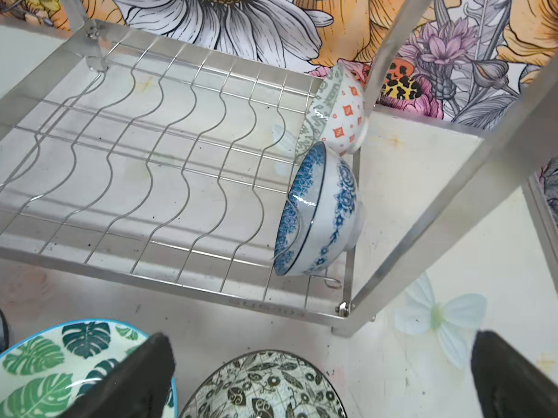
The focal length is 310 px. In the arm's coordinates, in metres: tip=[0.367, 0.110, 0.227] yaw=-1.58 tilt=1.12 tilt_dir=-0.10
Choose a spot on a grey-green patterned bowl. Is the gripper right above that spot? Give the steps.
Grey-green patterned bowl: pixel (268, 391)
Going straight down, the gripper lands at: (275, 392)
Error right in the picture ~ -0.005 m
Error up in the picture ~ 0.001 m
Picture right, in the arm's axes = (cos(yaw), sin(yaw)) = (cos(-1.58), sin(-1.58)) = (-0.009, -1.000)
Picture up, in the arm's axes = (-sin(yaw), cos(yaw)) = (1.000, -0.009)
Move = error right * picture right + error up * picture up = -0.005 * (-0.009, -1.000) + 0.001 * (1.000, -0.009) = (0.001, 0.005) m
New position = tip + move = (0.367, 0.110) + (0.001, 0.005) = (0.368, 0.115) m
Length of the move = sqrt(0.001**2 + 0.005**2) = 0.005 m
Lined up (within 0.02 m)? 0.005 < 0.02, so yes
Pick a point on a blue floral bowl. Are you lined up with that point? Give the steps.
Blue floral bowl: pixel (320, 223)
Going straight down, the gripper lands at: (275, 392)
Error right in the picture ~ 0.019 m
Error up in the picture ~ 0.092 m
Picture right, in the arm's axes = (cos(yaw), sin(yaw)) = (cos(-1.58), sin(-1.58)) = (-0.009, -1.000)
Picture up, in the arm's axes = (-sin(yaw), cos(yaw)) = (1.000, -0.009)
Move = error right * picture right + error up * picture up = 0.019 * (-0.009, -1.000) + 0.092 * (1.000, -0.009) = (0.092, -0.020) m
New position = tip + move = (0.367, 0.110) + (0.092, -0.020) = (0.459, 0.090) m
Length of the move = sqrt(0.092**2 + (-0.020)**2) = 0.094 m
Lined up (within 0.02 m)? 0.094 >= 0.02, so no
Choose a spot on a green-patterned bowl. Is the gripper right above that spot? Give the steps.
Green-patterned bowl: pixel (33, 381)
Going straight down, the gripper lands at: (275, 392)
Error right in the picture ~ -0.163 m
Error up in the picture ~ 0.005 m
Picture right, in the arm's axes = (cos(yaw), sin(yaw)) = (cos(-1.58), sin(-1.58)) = (-0.009, -1.000)
Picture up, in the arm's axes = (-sin(yaw), cos(yaw)) = (1.000, -0.009)
Move = error right * picture right + error up * picture up = -0.163 * (-0.009, -1.000) + 0.005 * (1.000, -0.009) = (0.006, 0.163) m
New position = tip + move = (0.367, 0.110) + (0.006, 0.163) = (0.373, 0.273) m
Length of the move = sqrt(0.006**2 + 0.163**2) = 0.163 m
Lined up (within 0.02 m)? 0.163 >= 0.02, so no
